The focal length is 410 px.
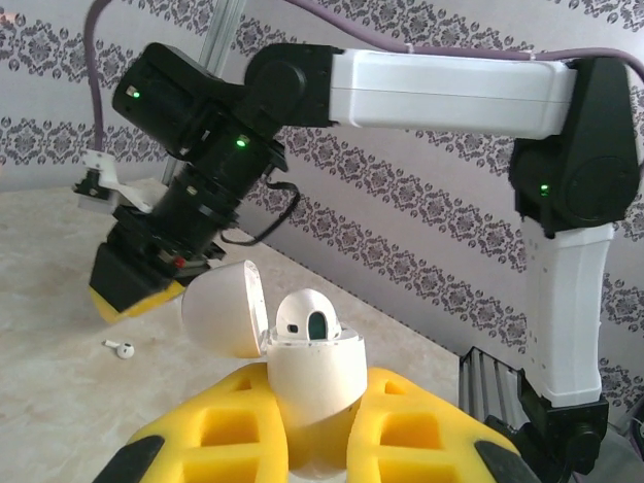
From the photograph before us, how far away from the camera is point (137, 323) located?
448mm

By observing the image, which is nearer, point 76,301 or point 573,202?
point 573,202

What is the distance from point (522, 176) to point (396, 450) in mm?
357

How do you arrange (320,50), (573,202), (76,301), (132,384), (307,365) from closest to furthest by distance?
(307,365) → (320,50) → (573,202) → (132,384) → (76,301)

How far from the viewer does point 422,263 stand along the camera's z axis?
783mm

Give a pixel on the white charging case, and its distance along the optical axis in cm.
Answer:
(316, 380), 7.4 cm

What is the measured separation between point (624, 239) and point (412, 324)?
15.26 inches

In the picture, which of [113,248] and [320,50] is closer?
[320,50]

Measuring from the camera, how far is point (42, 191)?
24.12 inches

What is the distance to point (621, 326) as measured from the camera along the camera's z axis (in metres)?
0.695

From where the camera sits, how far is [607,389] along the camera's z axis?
0.721 meters

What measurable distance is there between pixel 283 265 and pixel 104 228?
30.4cm

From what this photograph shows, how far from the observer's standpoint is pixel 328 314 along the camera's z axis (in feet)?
0.270

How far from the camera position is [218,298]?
0.085m

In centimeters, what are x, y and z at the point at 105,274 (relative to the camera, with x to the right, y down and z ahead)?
(-17.2, 2.6, 31.8)

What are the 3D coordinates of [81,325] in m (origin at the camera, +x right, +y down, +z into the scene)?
(-0.248, 0.087, 0.410)

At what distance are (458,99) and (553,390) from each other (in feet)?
0.987

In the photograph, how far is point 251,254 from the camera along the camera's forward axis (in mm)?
734
